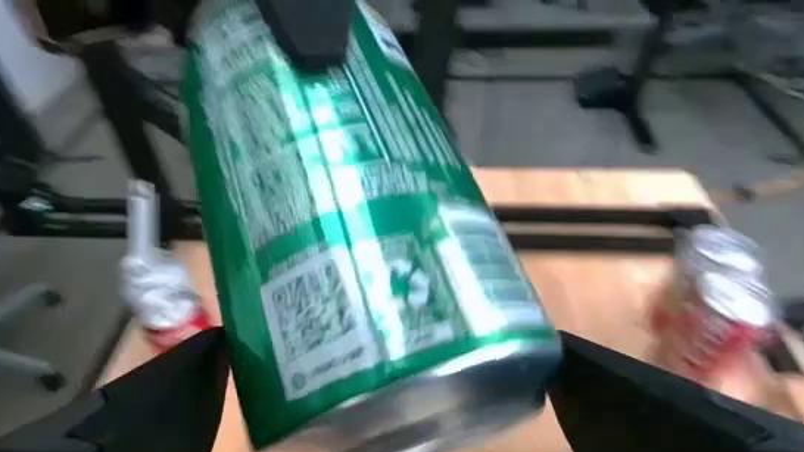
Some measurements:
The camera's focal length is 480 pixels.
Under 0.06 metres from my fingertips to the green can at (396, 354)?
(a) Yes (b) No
a
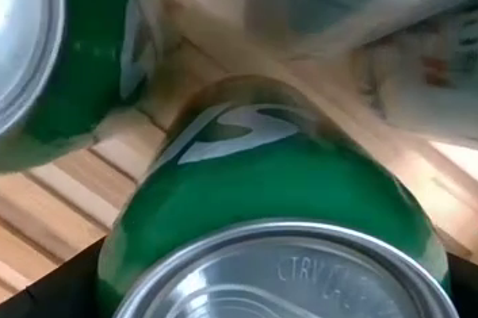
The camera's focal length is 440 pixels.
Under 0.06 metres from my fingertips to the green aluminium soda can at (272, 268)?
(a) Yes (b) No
a
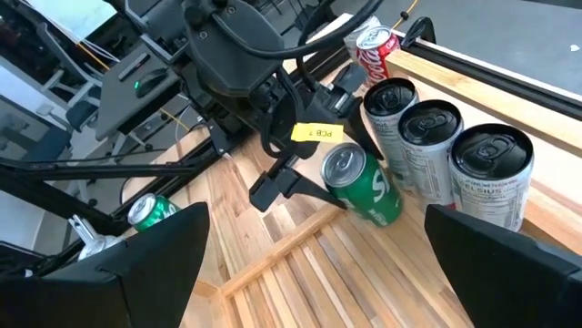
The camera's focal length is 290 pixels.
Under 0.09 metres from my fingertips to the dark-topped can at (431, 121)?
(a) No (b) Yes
a
